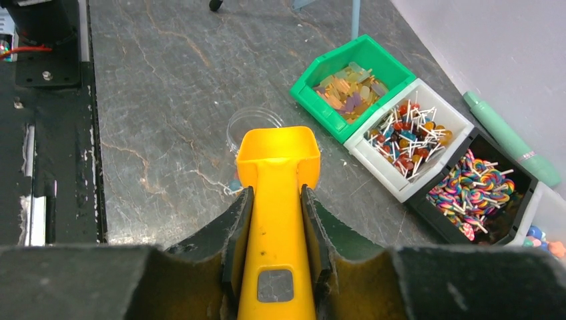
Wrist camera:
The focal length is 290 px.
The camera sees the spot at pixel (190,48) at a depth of 0.489 m.
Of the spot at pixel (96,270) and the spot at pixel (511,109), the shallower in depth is the spot at pixel (96,270).
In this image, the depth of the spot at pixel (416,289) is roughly 0.033 m.
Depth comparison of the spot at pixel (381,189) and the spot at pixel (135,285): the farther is the spot at pixel (381,189).
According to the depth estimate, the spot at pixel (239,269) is 0.088 m from the camera.
